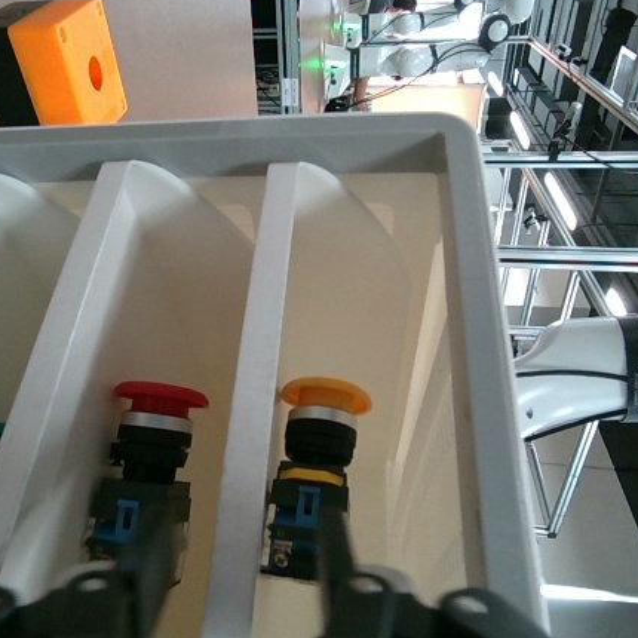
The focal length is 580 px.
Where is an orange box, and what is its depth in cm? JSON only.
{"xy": [63, 48], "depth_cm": 34.5}
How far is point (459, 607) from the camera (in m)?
0.11
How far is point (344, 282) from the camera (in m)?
0.26
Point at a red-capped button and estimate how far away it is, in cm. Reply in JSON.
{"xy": [149, 396], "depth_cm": 23.0}
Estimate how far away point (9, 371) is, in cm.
26.7
